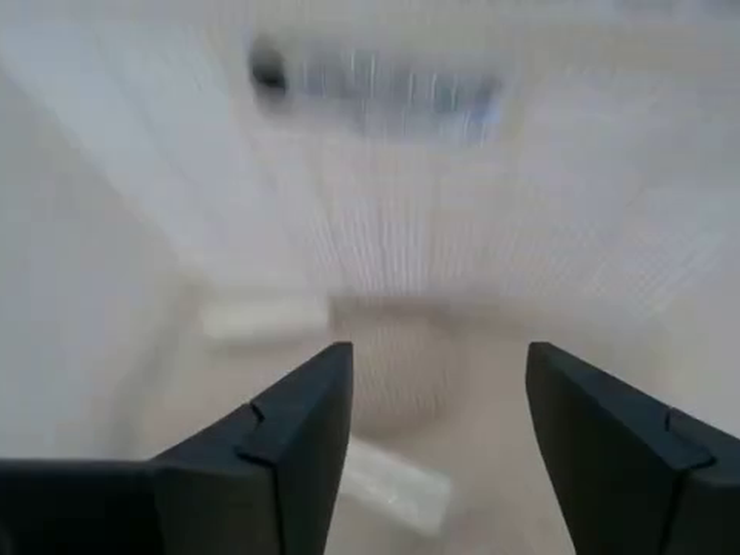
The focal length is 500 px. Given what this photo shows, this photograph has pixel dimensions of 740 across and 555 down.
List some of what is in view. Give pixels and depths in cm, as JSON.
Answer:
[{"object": "small white tube", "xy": [261, 318], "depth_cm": 31.1}, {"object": "cream roll", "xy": [400, 370], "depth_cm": 29.1}]

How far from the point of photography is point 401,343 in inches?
11.74

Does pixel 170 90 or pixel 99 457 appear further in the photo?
pixel 99 457

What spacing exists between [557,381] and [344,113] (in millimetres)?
113

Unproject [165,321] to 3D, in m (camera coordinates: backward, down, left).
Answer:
(-0.306, 0.027, 0.124)

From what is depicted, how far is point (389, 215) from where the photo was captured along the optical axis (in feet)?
0.690

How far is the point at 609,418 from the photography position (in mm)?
71

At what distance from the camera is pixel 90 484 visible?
3.6cm

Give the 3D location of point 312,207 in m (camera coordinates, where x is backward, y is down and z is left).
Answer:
(-0.218, -0.030, 0.025)

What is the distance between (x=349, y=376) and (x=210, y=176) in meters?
0.147

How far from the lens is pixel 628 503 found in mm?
67

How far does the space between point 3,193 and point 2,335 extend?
0.187ft

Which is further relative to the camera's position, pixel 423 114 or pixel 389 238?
pixel 389 238

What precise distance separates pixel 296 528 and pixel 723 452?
56 mm

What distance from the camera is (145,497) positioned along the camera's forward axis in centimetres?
3.6

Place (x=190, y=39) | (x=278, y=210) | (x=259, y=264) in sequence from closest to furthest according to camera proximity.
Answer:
1. (x=190, y=39)
2. (x=278, y=210)
3. (x=259, y=264)

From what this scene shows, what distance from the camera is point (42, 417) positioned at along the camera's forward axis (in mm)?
229

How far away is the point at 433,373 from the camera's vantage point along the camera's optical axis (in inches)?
11.35
